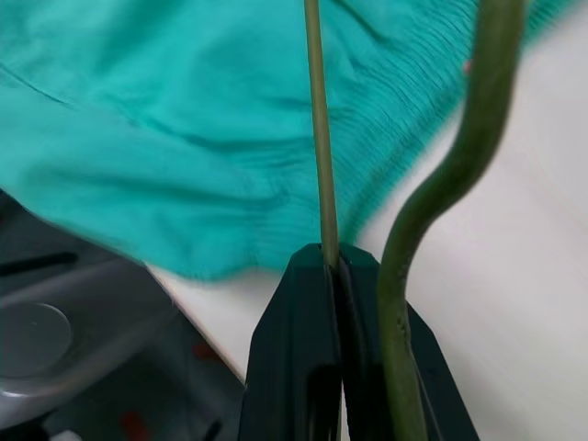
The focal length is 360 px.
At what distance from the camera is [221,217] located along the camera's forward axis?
124 mm

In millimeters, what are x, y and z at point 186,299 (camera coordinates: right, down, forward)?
(-34, 26, 120)

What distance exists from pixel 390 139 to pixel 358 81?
0.076 feet

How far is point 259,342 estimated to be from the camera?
0.211ft

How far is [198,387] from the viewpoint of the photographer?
824 mm

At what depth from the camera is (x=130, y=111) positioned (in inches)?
5.39

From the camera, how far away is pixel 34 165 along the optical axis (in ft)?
0.420

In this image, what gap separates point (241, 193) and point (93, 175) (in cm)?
5.4

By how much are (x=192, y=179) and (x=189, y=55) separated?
0.048m

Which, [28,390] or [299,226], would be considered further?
[28,390]

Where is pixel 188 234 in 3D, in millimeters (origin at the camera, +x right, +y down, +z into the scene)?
(-34, 5, 124)

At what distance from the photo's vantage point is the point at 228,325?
4.71 inches

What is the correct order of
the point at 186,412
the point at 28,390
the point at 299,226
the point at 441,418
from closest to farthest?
the point at 441,418 < the point at 299,226 < the point at 28,390 < the point at 186,412

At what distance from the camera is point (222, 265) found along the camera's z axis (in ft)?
0.396

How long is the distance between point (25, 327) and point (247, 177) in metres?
0.232

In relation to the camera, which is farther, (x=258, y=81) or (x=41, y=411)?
(x=41, y=411)

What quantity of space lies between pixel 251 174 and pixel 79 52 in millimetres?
88

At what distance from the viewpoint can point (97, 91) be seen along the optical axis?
5.56 inches

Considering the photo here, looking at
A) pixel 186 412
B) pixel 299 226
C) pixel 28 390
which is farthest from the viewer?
pixel 186 412

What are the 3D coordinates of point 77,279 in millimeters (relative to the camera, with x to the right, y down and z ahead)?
(-180, 51, 306)

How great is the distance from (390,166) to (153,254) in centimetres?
8.7

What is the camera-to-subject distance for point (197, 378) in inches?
32.18

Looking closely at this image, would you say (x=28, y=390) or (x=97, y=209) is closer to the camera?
(x=97, y=209)
